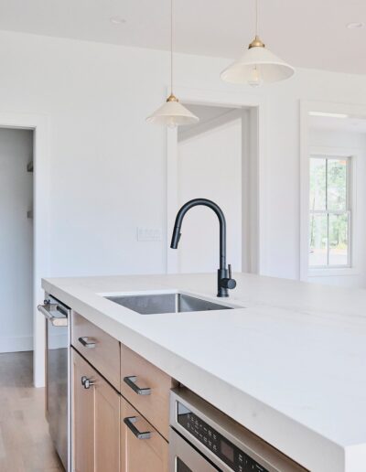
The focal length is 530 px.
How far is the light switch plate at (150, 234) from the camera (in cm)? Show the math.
Opposite edges: (136, 234), (160, 234)
Real size ≈ 20.4 cm
Size in the image = 160 − 136 = 24 px
Distance from the camera = focal length × real size / size in the image = 530 × 20.4 / 24 = 450.5 cm
